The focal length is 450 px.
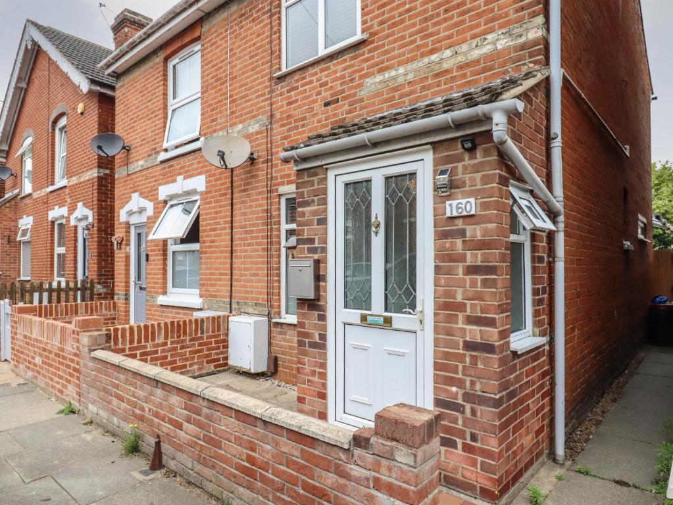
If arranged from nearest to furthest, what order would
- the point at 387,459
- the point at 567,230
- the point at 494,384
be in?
1. the point at 387,459
2. the point at 494,384
3. the point at 567,230

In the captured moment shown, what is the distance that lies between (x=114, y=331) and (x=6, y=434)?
1.42 meters

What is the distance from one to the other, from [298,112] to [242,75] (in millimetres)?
1510

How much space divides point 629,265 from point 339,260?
670cm

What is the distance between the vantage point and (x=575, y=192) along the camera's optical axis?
4.73 m

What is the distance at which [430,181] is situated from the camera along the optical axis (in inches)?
136

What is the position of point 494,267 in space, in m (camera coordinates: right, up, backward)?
(1.09, -0.10, -3.09)

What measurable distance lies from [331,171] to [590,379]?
3868mm

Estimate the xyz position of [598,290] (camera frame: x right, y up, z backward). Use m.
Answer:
(3.33, -0.48, -5.68)

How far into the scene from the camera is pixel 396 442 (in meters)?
2.32

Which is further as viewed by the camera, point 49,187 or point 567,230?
point 49,187

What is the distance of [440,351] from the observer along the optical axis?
11.0 ft

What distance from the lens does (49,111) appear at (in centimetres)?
1268

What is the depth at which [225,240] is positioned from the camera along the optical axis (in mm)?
7062

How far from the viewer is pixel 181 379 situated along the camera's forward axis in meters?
3.73

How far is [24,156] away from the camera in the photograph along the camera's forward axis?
1505 cm

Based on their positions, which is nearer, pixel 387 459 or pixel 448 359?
pixel 387 459

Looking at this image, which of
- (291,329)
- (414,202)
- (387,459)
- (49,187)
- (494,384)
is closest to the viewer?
(387,459)

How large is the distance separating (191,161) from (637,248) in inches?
348

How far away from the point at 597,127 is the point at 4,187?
62.9 feet

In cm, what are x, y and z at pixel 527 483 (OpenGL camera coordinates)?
(149, -181, -349)

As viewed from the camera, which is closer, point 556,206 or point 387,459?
point 387,459

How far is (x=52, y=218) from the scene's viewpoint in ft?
41.1
